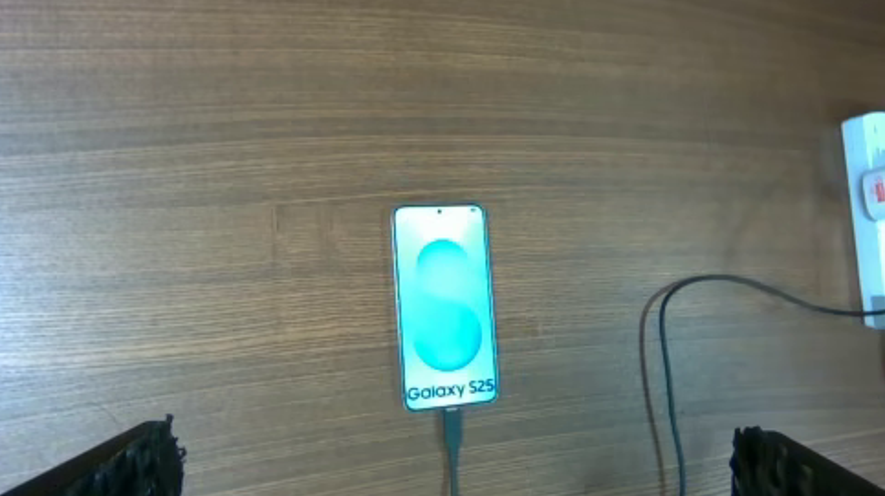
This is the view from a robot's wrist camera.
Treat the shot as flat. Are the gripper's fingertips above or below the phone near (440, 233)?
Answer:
The gripper's fingertips appear below the phone near (440, 233) in the shot.
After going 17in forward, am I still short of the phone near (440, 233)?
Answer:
nope
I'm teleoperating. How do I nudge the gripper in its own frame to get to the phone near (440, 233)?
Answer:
You'd move 2.0cm to the left, 11.1cm down and 32.4cm forward.
